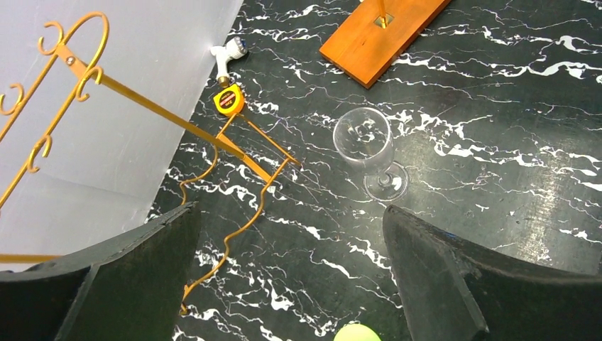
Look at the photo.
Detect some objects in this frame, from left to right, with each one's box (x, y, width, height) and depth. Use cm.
- gold metal rack: [0, 12, 300, 286]; 27.2 cm
- yellow tape measure: [214, 83, 31, 34]; 61.3 cm
- wooden paper towel holder: [319, 0, 132, 89]; 52.4 cm
- clear wine glass: [333, 107, 76, 95]; 30.7 cm

